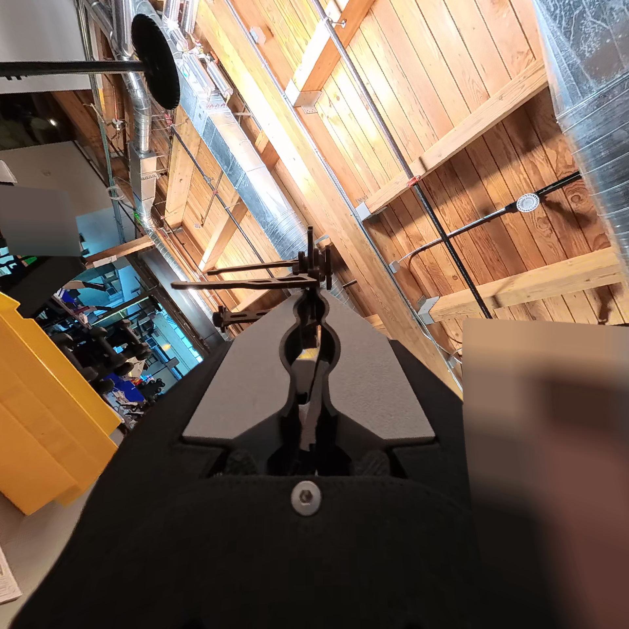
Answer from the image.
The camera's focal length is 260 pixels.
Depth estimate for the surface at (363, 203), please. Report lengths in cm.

252.2

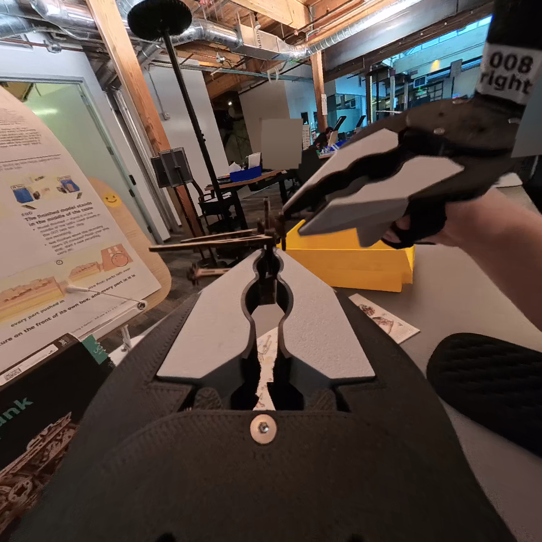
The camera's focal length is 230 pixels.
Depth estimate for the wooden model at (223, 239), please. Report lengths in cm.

14.4

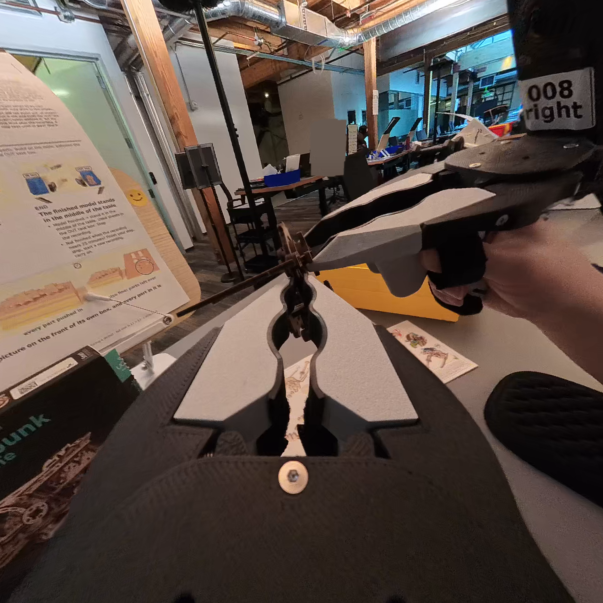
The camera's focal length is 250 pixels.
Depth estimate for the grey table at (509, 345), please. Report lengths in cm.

38.5

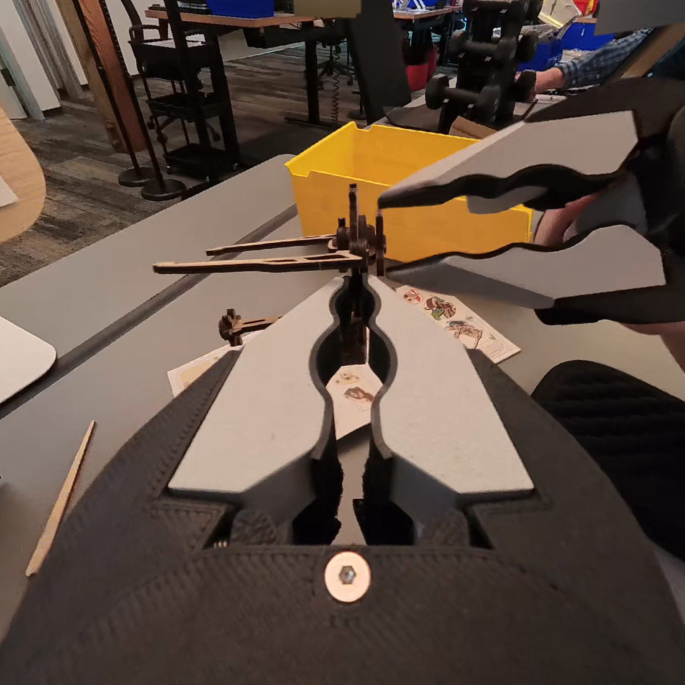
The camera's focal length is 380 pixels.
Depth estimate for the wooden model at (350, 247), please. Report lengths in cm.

13.8

